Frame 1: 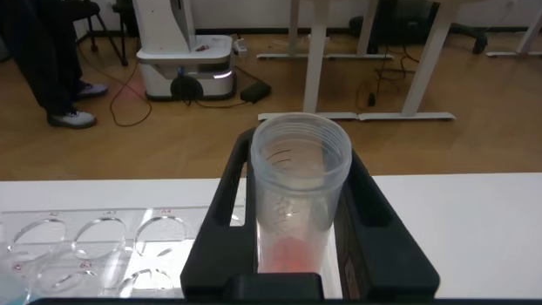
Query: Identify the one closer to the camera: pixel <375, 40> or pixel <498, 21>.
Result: Pixel <375, 40> is in front.
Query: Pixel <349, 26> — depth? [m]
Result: Somewhere near 2.88 m.
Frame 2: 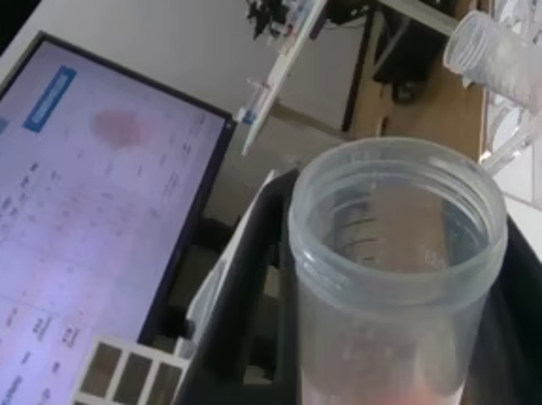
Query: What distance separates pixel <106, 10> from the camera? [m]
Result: Its depth is about 3.98 m.
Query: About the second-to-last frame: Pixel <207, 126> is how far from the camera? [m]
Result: It's roughly 1.60 m from the lens.
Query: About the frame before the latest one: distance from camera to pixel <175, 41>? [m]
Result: Looks like 1.64 m.
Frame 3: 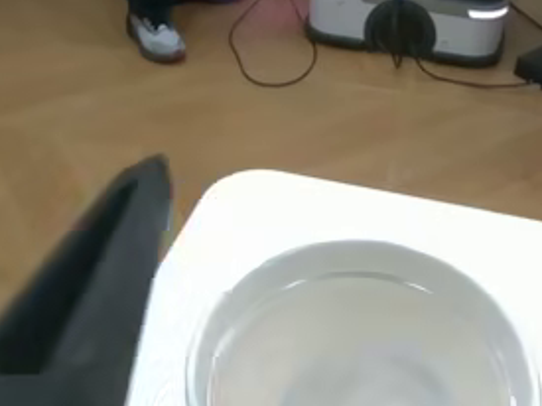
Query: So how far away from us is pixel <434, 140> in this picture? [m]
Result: Somewhere near 1.52 m.
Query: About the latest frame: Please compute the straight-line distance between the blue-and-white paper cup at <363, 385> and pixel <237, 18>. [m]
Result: approx 1.95 m
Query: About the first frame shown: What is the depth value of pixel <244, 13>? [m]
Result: It's roughly 2.82 m from the lens.
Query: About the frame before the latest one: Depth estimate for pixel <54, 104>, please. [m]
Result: 3.25 m from the camera.
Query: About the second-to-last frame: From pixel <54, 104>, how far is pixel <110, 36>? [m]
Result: Somewhere around 0.84 m.
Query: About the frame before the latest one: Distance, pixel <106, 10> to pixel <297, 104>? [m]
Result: I'd say 1.39 m.
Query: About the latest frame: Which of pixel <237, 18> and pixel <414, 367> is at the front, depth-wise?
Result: Pixel <414, 367> is closest.
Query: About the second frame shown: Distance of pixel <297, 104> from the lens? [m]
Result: Depth: 4.39 m.
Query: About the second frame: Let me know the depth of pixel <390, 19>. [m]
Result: Close to 3.21 m.
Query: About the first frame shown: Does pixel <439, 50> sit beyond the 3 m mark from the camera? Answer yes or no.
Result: no
